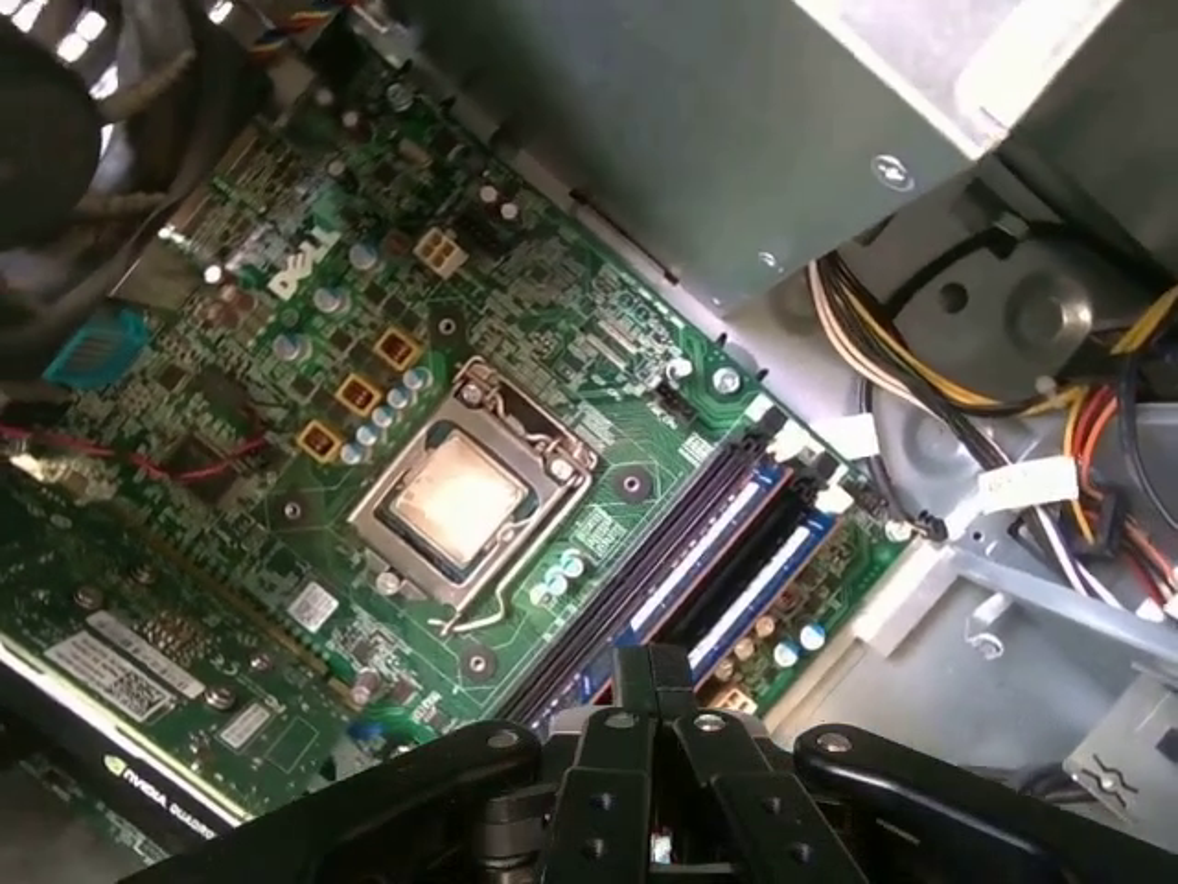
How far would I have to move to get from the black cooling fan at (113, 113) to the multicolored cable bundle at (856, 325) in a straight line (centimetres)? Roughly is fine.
19 centimetres
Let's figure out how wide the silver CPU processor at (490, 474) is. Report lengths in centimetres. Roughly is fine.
7 centimetres
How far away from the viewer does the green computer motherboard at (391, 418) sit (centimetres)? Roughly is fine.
22 centimetres
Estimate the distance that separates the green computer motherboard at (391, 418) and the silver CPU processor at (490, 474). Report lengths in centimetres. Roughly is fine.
3 centimetres
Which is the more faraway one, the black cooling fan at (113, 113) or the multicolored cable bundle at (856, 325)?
the multicolored cable bundle
